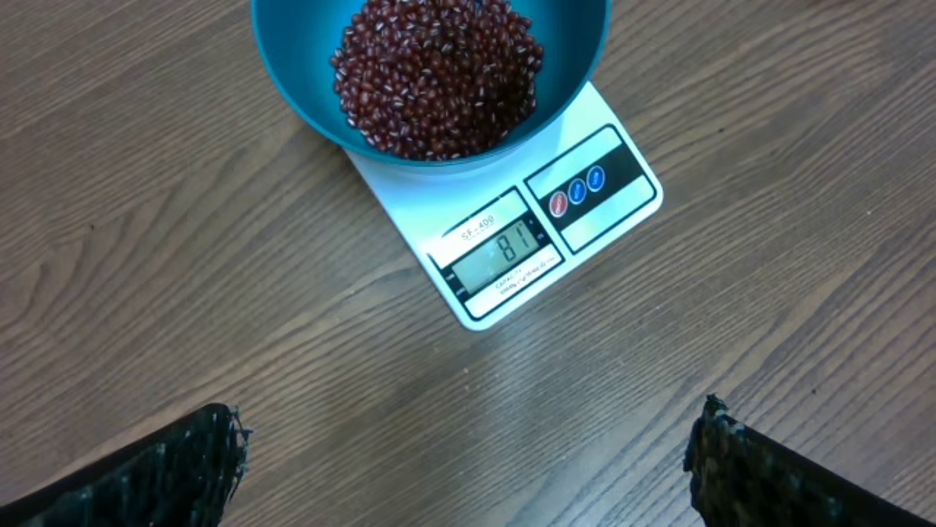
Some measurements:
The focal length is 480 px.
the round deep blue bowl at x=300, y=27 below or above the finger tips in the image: Above.
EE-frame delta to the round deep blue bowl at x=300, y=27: 9 cm left, 8 cm up, 21 cm forward.
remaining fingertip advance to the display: 19 cm.
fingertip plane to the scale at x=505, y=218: 20 cm.
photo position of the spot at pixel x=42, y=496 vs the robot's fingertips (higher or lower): Lower.
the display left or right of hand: Right.
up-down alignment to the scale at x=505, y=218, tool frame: 3 cm down.
